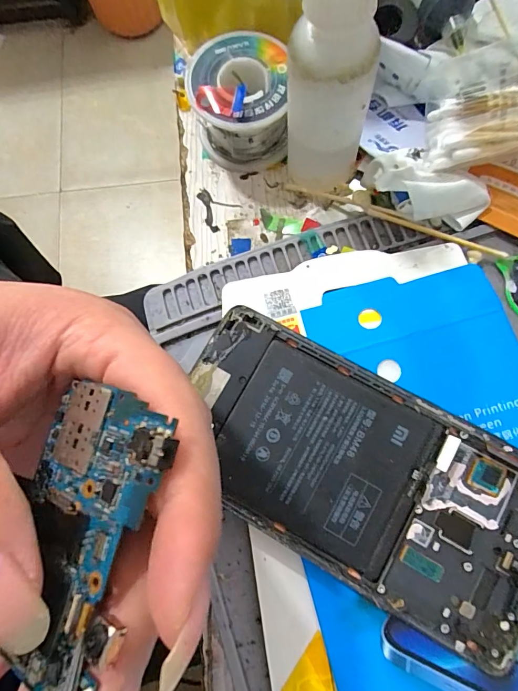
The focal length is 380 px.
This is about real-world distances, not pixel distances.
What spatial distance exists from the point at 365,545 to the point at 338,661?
4.6 centimetres

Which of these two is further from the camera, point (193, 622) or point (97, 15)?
point (97, 15)

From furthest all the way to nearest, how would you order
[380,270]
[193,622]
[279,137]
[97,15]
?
[97,15], [279,137], [380,270], [193,622]

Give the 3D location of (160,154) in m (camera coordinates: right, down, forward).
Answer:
(-0.280, -0.546, 1.133)

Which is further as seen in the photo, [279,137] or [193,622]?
[279,137]

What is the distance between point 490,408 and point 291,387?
85mm

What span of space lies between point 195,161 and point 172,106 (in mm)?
1085

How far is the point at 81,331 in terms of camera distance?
0.349 feet

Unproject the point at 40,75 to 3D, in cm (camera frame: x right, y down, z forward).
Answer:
(-66.6, -82.3, 123.7)

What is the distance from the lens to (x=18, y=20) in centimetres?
130.8

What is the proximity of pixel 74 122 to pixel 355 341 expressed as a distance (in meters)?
1.348

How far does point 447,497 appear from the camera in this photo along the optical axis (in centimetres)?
14.3

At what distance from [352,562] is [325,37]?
18.8cm

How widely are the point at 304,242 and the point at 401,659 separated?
0.588ft

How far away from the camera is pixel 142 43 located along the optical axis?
120.8cm

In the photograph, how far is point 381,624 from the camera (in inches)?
5.45

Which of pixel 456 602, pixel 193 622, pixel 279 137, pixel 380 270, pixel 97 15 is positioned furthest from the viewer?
pixel 97 15

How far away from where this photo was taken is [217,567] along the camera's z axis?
15.7 centimetres

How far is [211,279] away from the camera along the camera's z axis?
0.630ft

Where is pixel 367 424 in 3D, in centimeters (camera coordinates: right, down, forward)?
(4.4, 3.2, 15.0)

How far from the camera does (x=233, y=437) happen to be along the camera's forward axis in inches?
6.09

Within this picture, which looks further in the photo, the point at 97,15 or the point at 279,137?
the point at 97,15

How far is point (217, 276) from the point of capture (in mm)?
192
